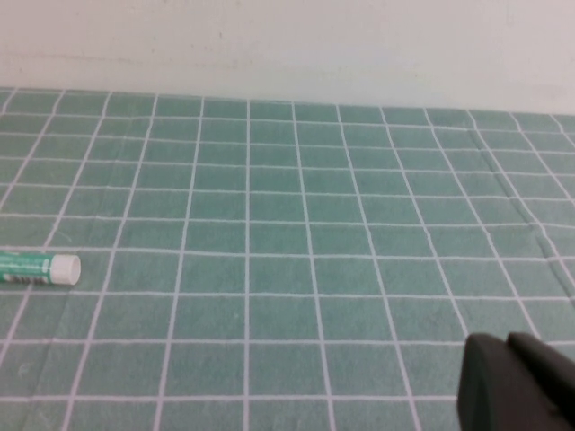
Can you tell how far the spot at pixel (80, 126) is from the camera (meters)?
Roughly 0.548 meters.
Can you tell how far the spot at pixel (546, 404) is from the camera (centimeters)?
Roughly 8.3 centimeters.
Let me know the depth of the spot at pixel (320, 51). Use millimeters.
Roughly 591 millimeters.
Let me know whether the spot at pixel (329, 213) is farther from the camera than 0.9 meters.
No.
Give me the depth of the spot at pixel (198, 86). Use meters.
Roughly 0.615 meters.
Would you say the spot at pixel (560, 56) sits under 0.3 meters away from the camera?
No.
